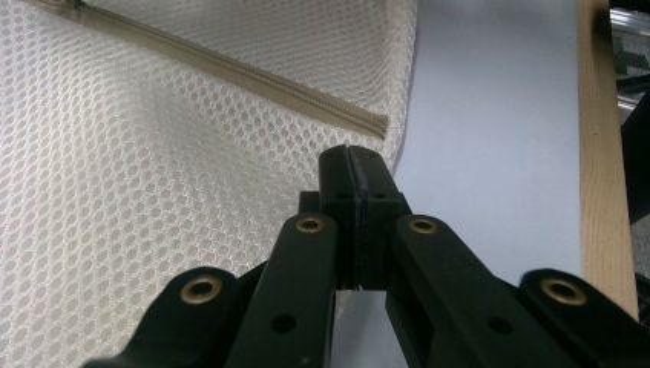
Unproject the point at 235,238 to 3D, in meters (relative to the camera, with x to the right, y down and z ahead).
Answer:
(-0.025, 0.015, 0.094)

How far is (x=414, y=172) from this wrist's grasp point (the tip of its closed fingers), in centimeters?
2.5

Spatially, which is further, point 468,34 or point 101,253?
point 468,34

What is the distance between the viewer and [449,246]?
0.208 ft

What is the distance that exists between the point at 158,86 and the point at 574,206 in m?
0.156

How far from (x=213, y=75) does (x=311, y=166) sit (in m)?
0.056

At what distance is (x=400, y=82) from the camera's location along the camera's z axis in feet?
0.434

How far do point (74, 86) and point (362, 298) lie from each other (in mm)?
122

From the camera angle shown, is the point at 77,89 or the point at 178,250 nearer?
the point at 178,250

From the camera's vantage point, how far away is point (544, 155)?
12.7 centimetres

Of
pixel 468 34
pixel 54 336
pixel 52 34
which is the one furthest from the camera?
pixel 468 34

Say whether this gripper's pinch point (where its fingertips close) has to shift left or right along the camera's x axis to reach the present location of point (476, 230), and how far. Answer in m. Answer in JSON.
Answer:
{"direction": "right", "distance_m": 0.041}

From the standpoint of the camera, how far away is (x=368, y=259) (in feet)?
0.256

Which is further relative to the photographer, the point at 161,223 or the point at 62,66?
the point at 62,66

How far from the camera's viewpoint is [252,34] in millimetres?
143

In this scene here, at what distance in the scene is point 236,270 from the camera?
8.7cm

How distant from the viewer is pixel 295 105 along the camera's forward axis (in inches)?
4.78

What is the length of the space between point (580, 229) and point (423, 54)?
0.094 metres

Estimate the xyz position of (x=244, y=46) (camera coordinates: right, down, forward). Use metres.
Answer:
(-0.034, -0.058, 0.139)

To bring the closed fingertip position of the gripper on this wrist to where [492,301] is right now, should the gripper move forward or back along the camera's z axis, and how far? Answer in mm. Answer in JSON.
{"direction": "back", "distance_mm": 60}

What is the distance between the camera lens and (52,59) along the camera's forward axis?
12.2 cm

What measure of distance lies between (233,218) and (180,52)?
0.244 ft

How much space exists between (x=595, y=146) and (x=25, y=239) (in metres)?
0.205

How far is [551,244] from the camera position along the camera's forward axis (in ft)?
0.363

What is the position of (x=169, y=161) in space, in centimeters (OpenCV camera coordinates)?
(-5.0, -0.7, 10.7)

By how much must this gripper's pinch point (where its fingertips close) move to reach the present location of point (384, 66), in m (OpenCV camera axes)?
(0.015, -0.051, 0.026)

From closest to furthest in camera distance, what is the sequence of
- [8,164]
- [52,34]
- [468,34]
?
1. [8,164]
2. [52,34]
3. [468,34]
